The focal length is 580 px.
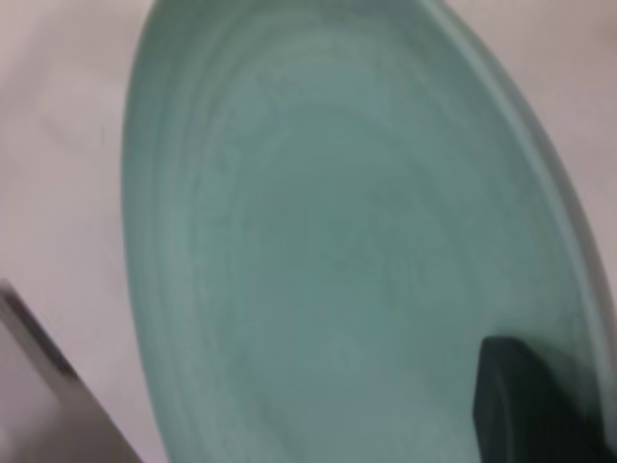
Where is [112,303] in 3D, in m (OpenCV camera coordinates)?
(-0.126, 0.044, 0.389)

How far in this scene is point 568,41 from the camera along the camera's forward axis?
0.318 meters

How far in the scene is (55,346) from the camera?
1.308 ft

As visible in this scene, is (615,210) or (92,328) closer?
(615,210)

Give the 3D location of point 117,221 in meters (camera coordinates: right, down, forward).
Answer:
(-0.130, -0.010, 0.412)

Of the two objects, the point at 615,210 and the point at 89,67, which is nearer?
the point at 615,210

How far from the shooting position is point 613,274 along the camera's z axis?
27.4 centimetres

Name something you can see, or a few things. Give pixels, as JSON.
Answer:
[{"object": "plate", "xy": [328, 242]}]

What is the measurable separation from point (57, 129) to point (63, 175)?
0.047 metres

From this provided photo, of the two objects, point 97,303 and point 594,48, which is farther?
point 97,303

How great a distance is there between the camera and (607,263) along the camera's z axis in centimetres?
27.5

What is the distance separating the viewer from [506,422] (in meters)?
0.095

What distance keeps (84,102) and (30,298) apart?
0.526 feet

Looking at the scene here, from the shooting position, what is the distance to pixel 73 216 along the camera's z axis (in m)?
0.434

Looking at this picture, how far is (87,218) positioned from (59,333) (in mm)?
83

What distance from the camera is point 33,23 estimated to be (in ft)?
1.775

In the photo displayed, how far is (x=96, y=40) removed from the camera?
1.609 ft

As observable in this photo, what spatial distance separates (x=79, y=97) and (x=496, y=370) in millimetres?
448
